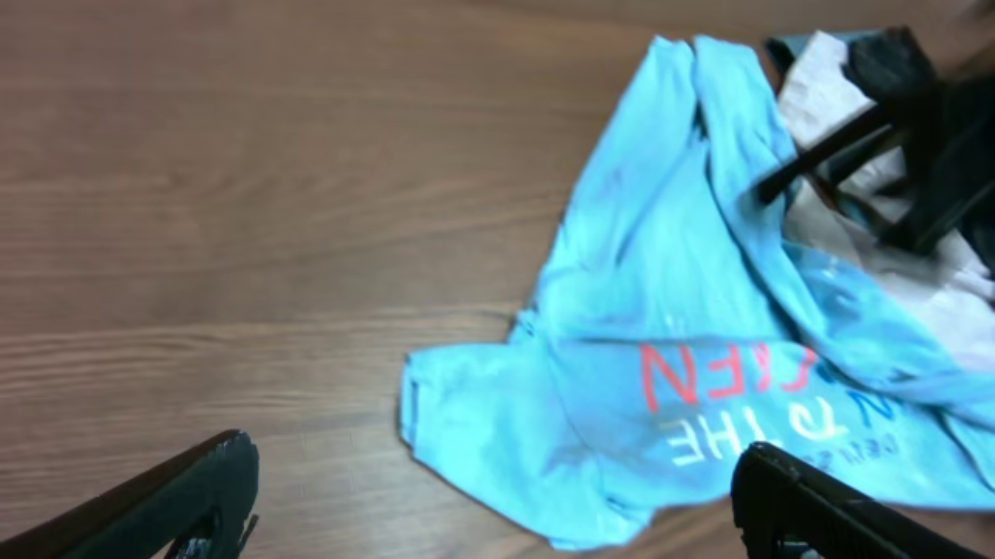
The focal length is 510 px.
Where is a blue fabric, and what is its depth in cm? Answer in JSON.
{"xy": [706, 340], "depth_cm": 43.3}
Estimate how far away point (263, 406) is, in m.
0.317
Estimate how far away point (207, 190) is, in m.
0.373
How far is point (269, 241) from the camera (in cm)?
36.7
